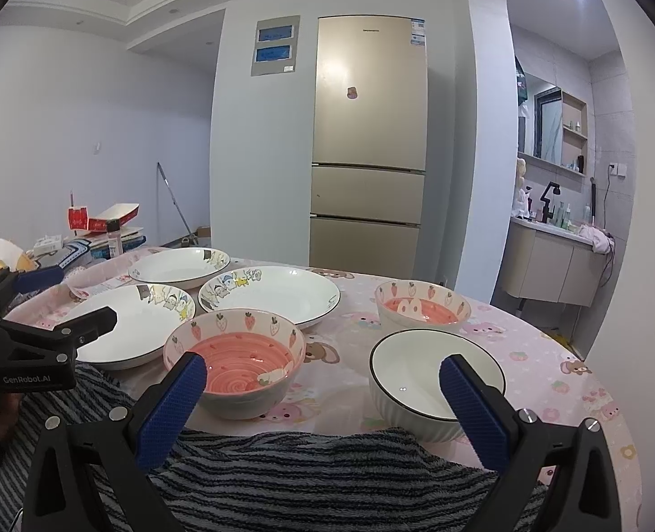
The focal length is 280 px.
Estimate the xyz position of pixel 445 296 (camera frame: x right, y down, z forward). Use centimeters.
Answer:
(16.4, 4.2, 35.8)

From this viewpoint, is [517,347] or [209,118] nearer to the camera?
[517,347]

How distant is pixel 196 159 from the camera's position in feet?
10.722

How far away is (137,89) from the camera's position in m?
1.968

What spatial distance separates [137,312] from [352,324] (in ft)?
1.040

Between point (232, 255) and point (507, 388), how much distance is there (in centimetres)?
210.5

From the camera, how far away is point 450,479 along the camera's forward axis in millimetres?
125

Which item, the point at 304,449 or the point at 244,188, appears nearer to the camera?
the point at 304,449

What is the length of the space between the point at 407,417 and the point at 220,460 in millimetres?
124

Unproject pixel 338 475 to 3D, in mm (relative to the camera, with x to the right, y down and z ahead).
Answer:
(7, 113, 119)

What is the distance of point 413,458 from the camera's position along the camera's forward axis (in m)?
0.135

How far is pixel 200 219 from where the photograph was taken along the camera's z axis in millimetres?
3607

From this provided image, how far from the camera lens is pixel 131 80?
1.843m

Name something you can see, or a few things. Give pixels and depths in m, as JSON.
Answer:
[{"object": "table", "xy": [547, 379], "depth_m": 0.249}]

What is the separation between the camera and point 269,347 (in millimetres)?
265

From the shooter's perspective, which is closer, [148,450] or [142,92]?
[148,450]

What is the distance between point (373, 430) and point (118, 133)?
10.286 feet

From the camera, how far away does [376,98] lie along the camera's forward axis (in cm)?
108.0
